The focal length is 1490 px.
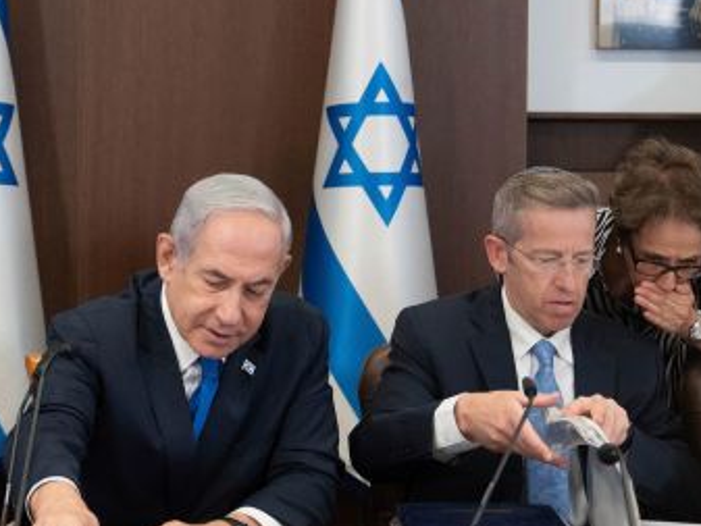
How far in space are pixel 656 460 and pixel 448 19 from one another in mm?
1992

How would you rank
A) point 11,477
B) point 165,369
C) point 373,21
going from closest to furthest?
point 11,477 < point 165,369 < point 373,21

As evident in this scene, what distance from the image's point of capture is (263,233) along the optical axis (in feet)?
7.68

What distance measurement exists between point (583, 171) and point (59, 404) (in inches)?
109

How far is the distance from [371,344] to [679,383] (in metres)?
1.03

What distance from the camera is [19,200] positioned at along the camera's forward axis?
154 inches

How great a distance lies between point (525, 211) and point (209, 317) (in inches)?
26.1

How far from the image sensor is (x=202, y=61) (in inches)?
164

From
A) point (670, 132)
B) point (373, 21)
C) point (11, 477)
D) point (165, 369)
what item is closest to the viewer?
point (11, 477)

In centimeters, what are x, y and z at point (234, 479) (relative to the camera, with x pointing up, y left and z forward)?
(-36, 19, 250)

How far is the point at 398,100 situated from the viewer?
3.96m

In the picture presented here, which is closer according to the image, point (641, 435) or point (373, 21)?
point (641, 435)

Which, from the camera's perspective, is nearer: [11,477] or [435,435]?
[11,477]

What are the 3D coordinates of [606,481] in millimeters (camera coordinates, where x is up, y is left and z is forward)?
(-298, -347, 2120)

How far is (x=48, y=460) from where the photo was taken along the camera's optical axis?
7.20 ft

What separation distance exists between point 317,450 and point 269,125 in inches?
72.5

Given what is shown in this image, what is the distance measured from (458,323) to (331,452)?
40cm

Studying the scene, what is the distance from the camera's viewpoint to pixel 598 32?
15.9ft

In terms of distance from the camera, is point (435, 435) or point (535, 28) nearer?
point (435, 435)

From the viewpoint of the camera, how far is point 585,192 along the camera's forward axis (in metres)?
2.74

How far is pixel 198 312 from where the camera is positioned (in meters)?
2.36

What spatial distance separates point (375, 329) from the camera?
155 inches

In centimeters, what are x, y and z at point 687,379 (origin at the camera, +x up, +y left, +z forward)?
(-22, -64, 297)
